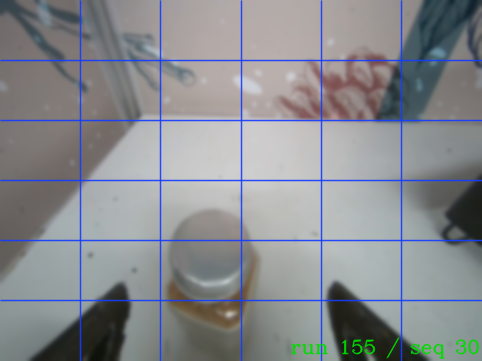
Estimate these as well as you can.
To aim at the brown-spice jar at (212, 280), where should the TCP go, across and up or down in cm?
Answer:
0.5 centimetres to the left / 0.7 centimetres up
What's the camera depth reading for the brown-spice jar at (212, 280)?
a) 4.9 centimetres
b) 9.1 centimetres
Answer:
b
